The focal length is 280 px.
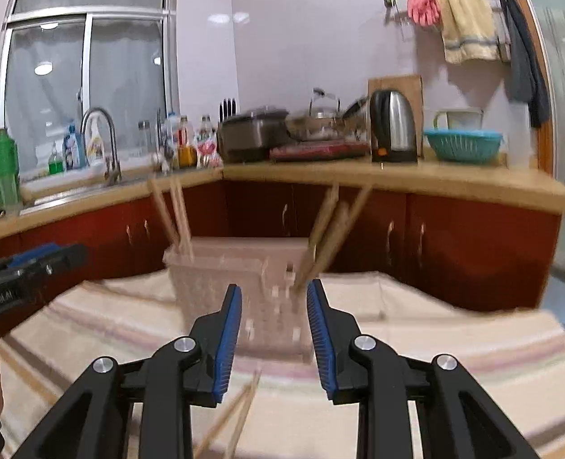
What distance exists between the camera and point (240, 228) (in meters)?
1.065

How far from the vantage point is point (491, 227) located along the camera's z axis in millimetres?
456

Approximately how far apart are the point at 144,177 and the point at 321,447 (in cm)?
119.8

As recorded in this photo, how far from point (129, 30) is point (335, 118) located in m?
1.477

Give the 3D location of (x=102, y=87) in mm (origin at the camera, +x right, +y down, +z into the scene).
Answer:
(-1039, -819, 1189)

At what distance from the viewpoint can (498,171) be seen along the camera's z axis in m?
0.583

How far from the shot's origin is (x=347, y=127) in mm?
935

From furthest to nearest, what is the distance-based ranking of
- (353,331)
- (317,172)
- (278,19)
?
(278,19)
(317,172)
(353,331)

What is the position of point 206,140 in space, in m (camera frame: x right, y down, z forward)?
(-0.369, -0.437, 1.265)

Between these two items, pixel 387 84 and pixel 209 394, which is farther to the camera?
pixel 387 84

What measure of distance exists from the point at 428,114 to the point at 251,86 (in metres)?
1.163

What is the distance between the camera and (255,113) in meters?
1.081

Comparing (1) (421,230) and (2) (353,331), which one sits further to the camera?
(1) (421,230)

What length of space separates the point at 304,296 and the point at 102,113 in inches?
47.99

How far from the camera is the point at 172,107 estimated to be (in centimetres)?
144.6

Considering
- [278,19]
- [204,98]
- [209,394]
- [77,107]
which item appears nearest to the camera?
[209,394]

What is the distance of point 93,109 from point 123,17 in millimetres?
827

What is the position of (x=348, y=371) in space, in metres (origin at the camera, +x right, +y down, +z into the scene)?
(0.019, 0.041, 0.071)

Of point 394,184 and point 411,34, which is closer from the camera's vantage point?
point 394,184

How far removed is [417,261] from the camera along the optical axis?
602 millimetres

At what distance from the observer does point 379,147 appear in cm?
73.7

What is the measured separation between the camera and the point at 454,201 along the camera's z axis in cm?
50.2

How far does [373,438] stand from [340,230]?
21.7 cm
